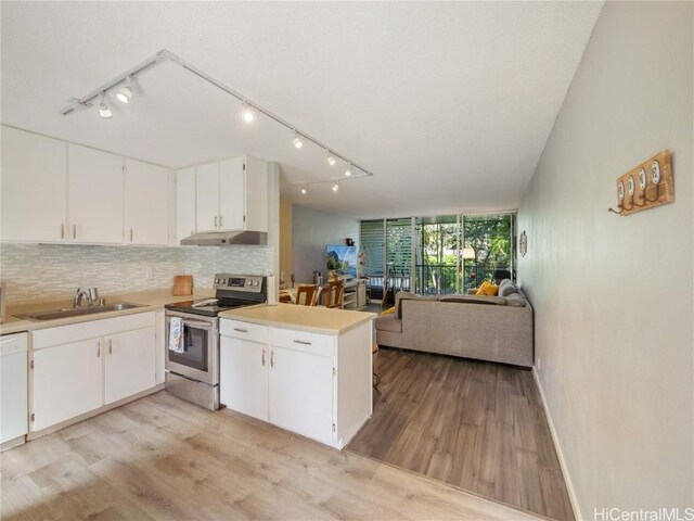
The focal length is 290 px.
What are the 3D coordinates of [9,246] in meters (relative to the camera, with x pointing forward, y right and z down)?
(2.47, -2.88, -0.12)

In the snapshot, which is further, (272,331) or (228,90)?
(272,331)

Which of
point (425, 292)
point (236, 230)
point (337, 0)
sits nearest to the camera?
point (337, 0)

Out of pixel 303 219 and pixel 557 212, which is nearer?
pixel 557 212

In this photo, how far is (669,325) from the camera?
75 cm

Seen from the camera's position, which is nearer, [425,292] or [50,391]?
[50,391]

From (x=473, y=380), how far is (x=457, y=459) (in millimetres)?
1410

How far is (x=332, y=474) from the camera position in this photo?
6.02 feet

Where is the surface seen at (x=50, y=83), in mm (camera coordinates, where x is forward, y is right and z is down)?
(1672, -1716, -1026)

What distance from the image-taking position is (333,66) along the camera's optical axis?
150 centimetres

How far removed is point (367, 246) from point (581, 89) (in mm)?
7367

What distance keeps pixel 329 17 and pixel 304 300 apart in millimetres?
3468

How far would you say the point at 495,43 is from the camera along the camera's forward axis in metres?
1.35

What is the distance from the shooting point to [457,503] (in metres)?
1.62

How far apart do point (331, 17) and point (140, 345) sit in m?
3.00

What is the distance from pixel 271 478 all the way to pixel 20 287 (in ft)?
8.98

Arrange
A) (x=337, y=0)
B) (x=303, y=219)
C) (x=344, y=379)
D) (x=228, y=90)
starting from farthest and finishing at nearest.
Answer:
(x=303, y=219), (x=344, y=379), (x=228, y=90), (x=337, y=0)

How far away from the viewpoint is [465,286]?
7.57 meters

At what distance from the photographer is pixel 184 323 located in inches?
106

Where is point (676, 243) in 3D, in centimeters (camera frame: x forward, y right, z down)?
(73, 83, -4)

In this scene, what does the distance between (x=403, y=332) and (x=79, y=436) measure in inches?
136

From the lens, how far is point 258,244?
2943 millimetres

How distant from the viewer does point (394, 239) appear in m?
8.48
